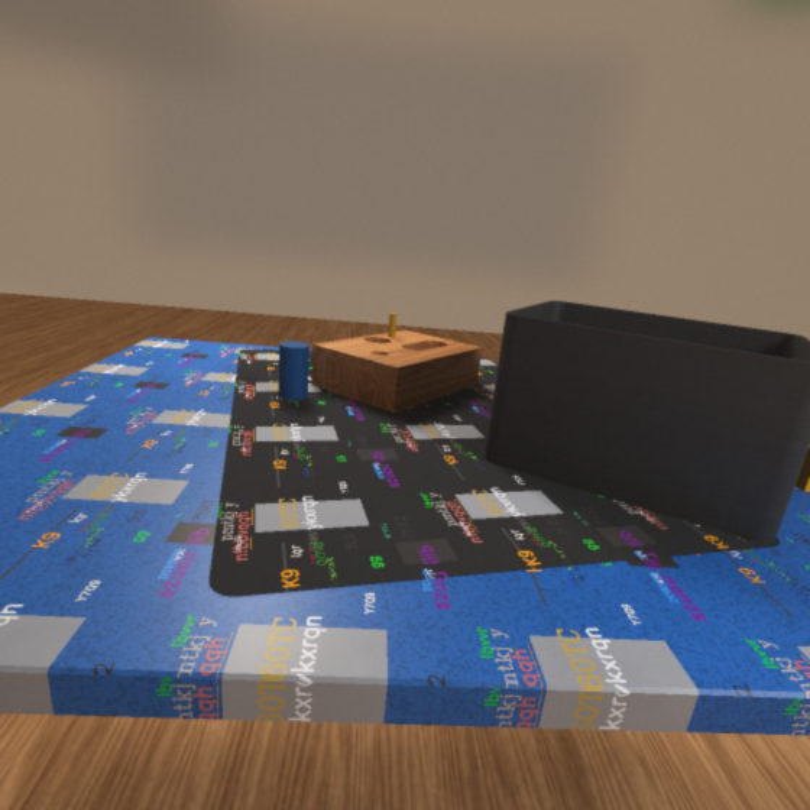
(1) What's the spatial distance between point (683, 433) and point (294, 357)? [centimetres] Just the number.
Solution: 42.1
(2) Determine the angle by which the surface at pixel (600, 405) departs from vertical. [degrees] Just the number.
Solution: 0
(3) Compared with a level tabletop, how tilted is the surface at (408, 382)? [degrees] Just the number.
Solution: 90
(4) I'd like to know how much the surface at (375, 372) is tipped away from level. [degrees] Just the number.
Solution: 90
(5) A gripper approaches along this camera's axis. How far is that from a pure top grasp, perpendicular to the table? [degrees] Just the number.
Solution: 72
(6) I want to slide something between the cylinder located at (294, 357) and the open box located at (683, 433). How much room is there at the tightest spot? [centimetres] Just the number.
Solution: 24.6
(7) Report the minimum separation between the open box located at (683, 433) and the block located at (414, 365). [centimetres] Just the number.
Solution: 12.1
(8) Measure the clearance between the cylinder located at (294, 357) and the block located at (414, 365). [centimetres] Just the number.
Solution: 3.3
